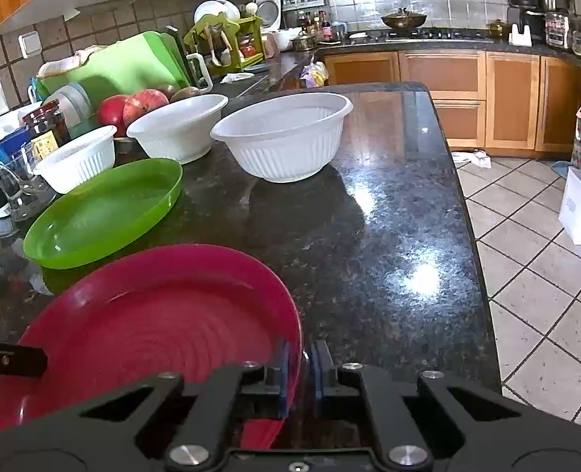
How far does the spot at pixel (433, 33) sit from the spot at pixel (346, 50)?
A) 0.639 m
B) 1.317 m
A)
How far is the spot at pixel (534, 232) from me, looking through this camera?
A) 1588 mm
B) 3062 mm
A)
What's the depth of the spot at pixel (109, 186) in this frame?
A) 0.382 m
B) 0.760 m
A)
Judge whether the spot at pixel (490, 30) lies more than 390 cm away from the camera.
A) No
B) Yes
A)
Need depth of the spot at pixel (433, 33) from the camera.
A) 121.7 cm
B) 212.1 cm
B)
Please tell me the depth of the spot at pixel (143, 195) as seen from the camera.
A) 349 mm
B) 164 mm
A)
